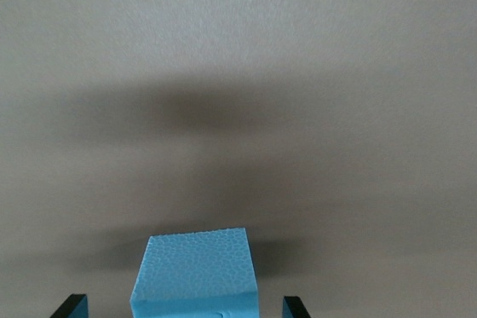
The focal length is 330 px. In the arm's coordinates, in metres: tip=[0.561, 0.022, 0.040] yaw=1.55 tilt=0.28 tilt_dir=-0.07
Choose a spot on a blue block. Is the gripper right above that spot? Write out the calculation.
Blue block: at (197, 302)
Spot straight below the gripper: (186, 302)
Error right in the image ≈ 0.007 m
Error up in the image ≈ 0.019 m
Image right, in the arm's axes = (cos(yaw), sin(yaw)) = (cos(1.55), sin(1.55)) = (0.021, 1.000)
Image up, in the arm's axes = (-sin(yaw), cos(yaw)) = (-1.000, 0.021)
Move = error right × image right + error up × image up = 0.007 × (0.021, 1.000) + 0.019 × (-1.000, 0.021) = (-0.019, 0.007) m
Target = tip + move = (0.561, 0.022) + (-0.019, 0.007) = (0.542, 0.029) m
Length of the move = √((-0.019)² + 0.007²) = 0.02025 m
Lined up (within 0.02 m)? 0.02025 ≥ 0.02, so no
